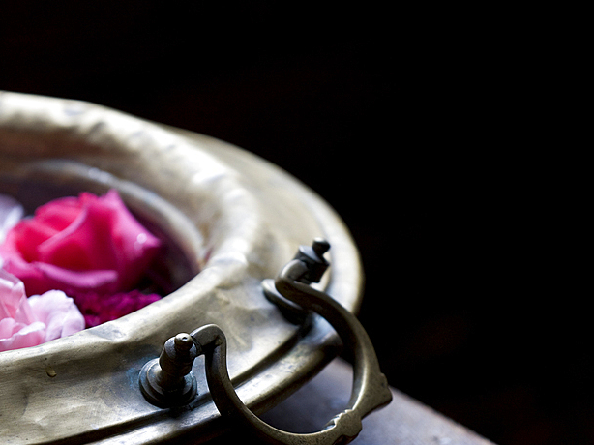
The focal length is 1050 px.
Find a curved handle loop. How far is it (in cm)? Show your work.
Position in the image: (225, 398)
Endpoints: (142, 370), (386, 378)
Size in the image = sqrt((386 - 142)^2 + (378 - 370)^2) = 244 px
Physical size ≈ 9.5 cm
Depth = focal length * physical size / size in the image = 1050 * 9.5 / 244 = 40.9 cm
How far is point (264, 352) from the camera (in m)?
0.43
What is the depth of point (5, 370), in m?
0.40
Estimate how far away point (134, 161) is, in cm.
57.9
